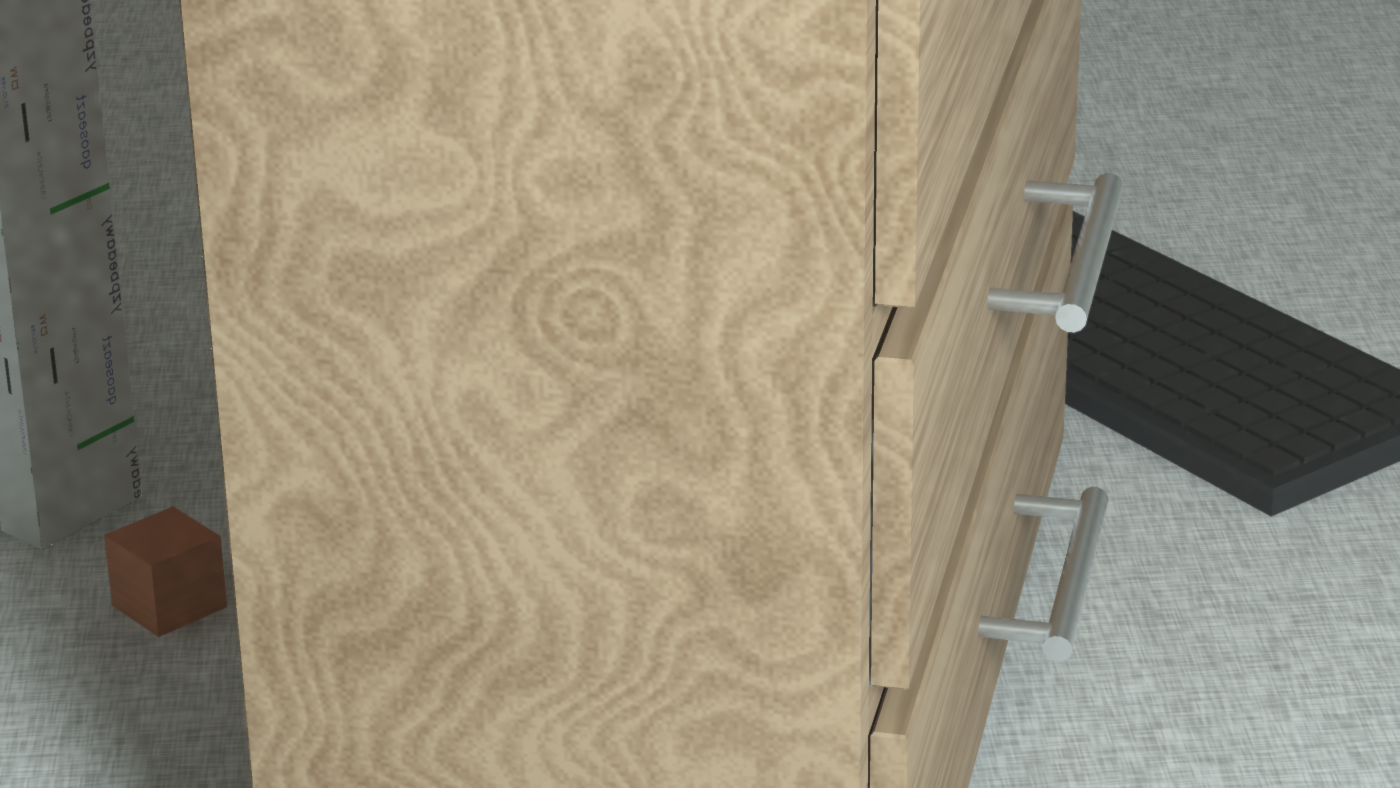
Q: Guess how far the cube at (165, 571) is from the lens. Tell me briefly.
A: Somewhere near 4.5 ft.
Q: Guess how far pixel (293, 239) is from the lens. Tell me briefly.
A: Somewhere near 3.3 ft.
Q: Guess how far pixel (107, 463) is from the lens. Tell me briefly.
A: Somewhere near 4.8 ft.
